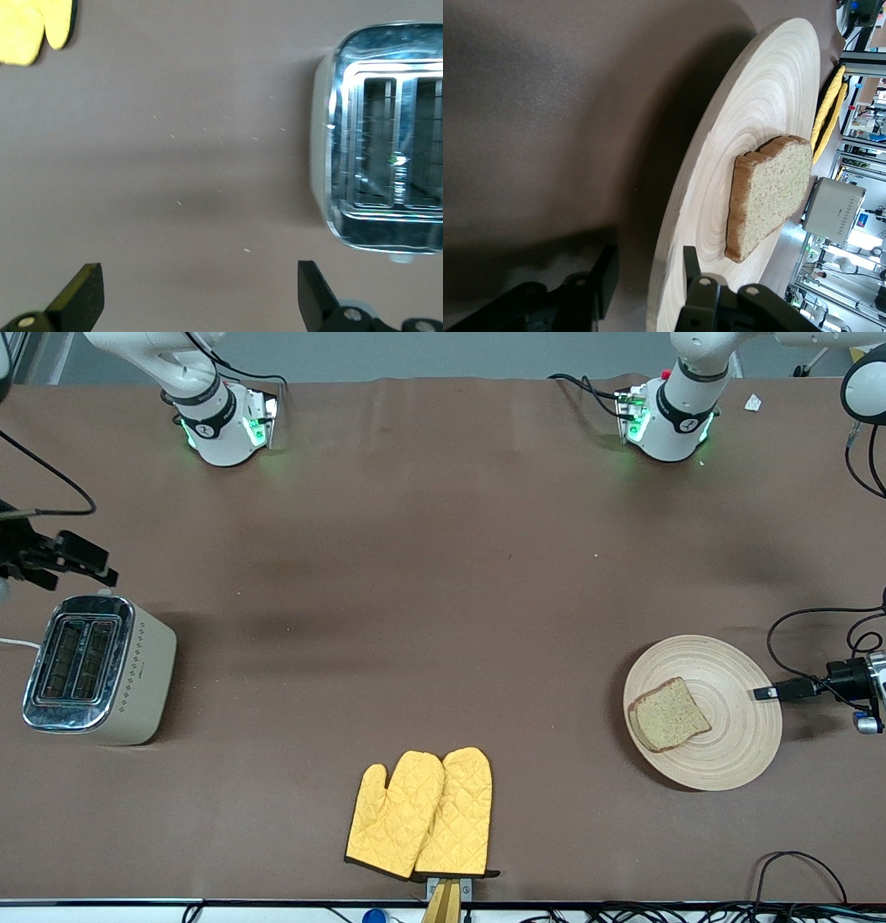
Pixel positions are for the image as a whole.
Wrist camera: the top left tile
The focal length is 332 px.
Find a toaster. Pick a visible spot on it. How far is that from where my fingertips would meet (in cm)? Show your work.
Where the fingertips would meet: at (200, 267), depth ≈ 16.4 cm
Toaster: at (399, 172), depth ≈ 35.1 cm
Forward = object depth - fingertip depth = 35.1 - 16.4 = 18.7 cm
Right of the fingertips ≈ 20.1 cm
Down from the fingertips ≈ -3.2 cm
Straight-line distance = √(forward² + right² + down²) = √(18.7² + 20.1² + (-3.2)²) = 27.6 cm
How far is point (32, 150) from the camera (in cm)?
61.9
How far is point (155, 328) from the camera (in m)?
0.619
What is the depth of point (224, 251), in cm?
57.9
